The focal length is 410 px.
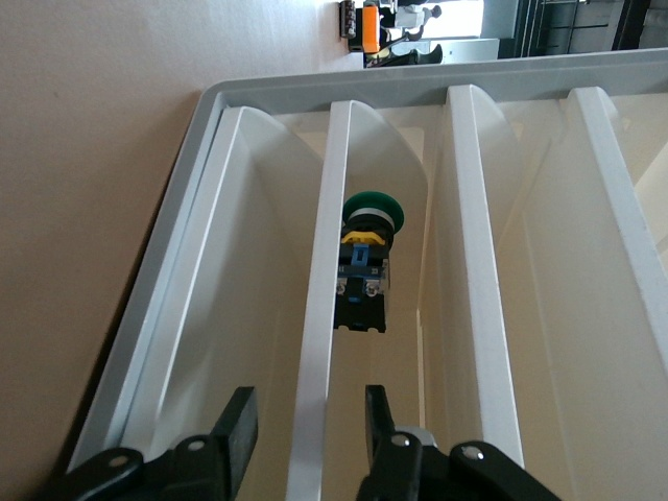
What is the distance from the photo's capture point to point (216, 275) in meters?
0.205

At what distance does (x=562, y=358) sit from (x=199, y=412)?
0.195m

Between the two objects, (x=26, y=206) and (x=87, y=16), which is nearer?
(x=26, y=206)

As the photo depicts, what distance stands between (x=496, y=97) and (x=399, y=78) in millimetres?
59

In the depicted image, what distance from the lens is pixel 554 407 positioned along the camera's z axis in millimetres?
232

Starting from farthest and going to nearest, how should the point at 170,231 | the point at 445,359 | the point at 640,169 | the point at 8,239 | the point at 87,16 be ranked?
1. the point at 640,169
2. the point at 445,359
3. the point at 170,231
4. the point at 87,16
5. the point at 8,239

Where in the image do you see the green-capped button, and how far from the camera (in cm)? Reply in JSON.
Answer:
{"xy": [365, 261], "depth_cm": 20.4}

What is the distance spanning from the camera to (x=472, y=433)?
0.495 feet

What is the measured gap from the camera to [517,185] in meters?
0.285

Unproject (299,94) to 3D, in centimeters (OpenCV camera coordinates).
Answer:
(-2.3, -9.5, 23.9)

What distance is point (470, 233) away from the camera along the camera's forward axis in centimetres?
17.5

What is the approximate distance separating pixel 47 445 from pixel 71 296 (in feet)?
0.167

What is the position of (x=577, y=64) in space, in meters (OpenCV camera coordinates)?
(0.131, -0.104, 0.218)

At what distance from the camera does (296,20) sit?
1.490ft

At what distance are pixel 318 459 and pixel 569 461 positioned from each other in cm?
15.2

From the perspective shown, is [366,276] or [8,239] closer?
[8,239]

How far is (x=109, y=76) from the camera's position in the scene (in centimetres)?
16.3

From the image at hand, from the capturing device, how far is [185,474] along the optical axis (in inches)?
3.86
